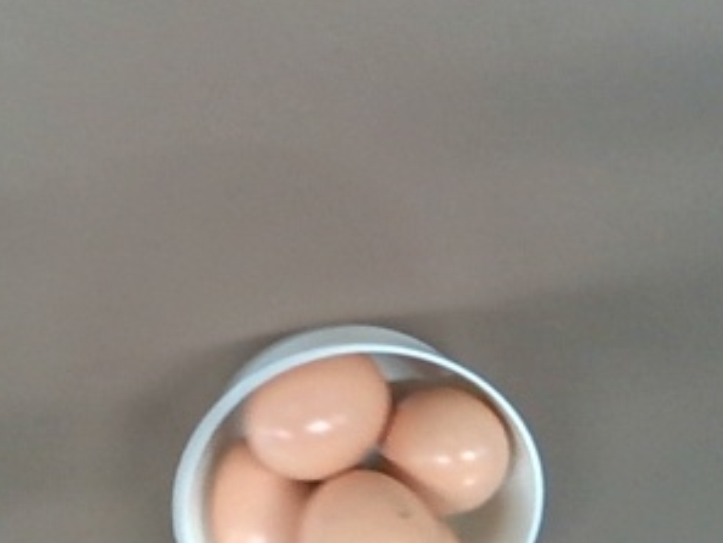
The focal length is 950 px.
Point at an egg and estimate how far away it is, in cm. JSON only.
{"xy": [315, 420], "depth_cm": 30.4}
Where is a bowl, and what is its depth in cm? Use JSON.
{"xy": [497, 534], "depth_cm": 33.4}
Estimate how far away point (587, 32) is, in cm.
30.8
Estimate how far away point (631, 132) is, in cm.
31.9
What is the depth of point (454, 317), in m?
0.34
